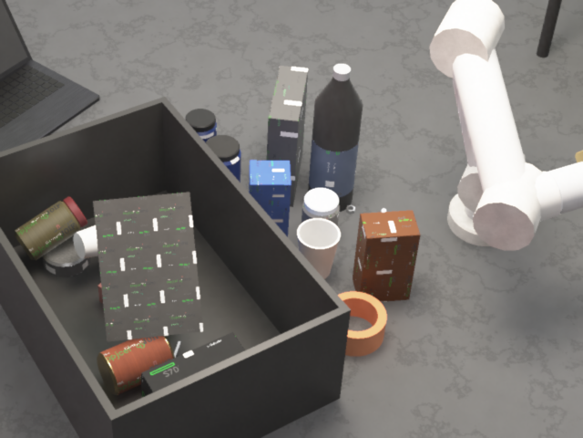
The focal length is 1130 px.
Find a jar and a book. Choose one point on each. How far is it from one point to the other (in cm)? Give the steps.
Jar: at (50, 228), depth ~ 198.4 cm
Book: at (148, 266), depth ~ 183.9 cm
Offset in the image plane ~ 19.9 cm
Depth offset = 198.4 - 183.9 = 14.5 cm
Straight-line distance = sqrt(offset in the image plane**2 + depth offset**2) = sqrt(19.9**2 + 14.5**2) = 24.6 cm
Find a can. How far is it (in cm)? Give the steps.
Position in the image: (65, 260)
Opposite edges: (56, 246), (76, 275)
Span in pixels = sqrt((76 - 56)**2 + (275 - 246)**2) = 35 px
Physical span ~ 6.3 cm
Distance = focal length * physical span / span in pixels = 1130 * 6.3 / 35 = 203.4 cm
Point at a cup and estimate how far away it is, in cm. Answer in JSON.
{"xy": [319, 244], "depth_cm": 207.1}
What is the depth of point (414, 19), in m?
2.681
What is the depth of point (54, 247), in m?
2.010
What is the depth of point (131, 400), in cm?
184.6
